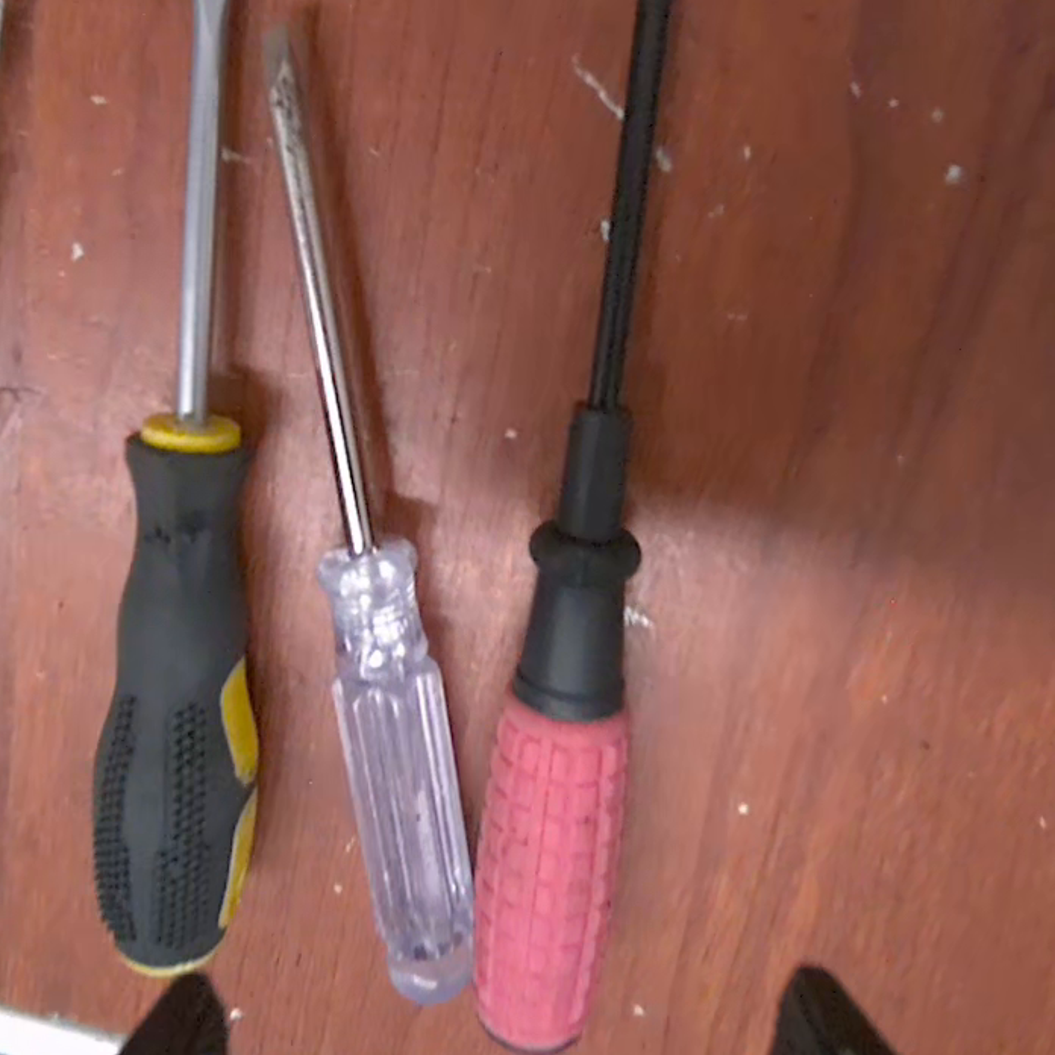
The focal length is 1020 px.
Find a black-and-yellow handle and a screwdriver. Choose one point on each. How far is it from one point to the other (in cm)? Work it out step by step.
Black-and-yellow handle: pixel (169, 763), depth ≈ 15.3 cm
Screwdriver: pixel (563, 725), depth ≈ 15.0 cm
Gap in the image plane ≈ 5.9 cm
Depth gap = 15.3 - 15.0 = 0.3 cm
Distance = sqrt(gap in the image plane^2 + depth gap^2) = sqrt(5.9^2 + 0.3^2) = 5.9 cm
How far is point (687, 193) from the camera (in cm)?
14.3
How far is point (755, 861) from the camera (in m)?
0.17
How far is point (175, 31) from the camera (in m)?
0.14
